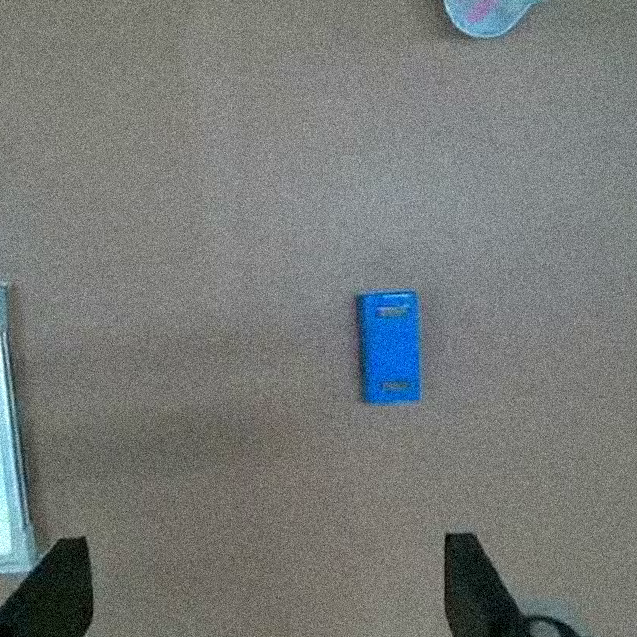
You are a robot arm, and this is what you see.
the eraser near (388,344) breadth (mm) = 60
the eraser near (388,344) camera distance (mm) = 580
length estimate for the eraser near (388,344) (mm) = 109
